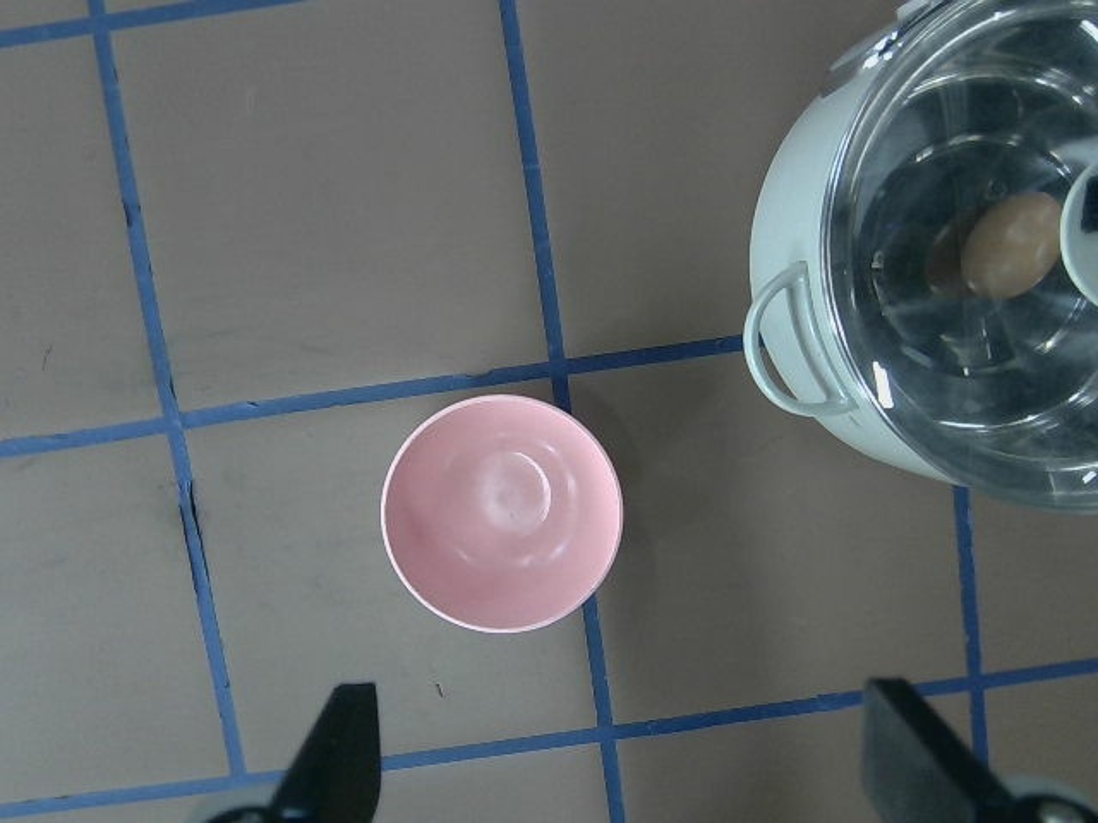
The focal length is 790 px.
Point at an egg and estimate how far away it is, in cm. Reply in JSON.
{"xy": [1013, 247], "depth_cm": 40.6}
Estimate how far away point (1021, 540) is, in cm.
49.7
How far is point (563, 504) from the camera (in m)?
0.48
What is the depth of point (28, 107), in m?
0.47
